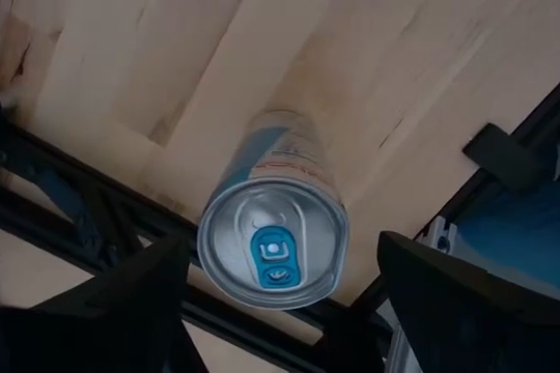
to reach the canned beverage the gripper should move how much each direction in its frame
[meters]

left 0.006 metres, up 0.001 metres, forward 0.010 metres

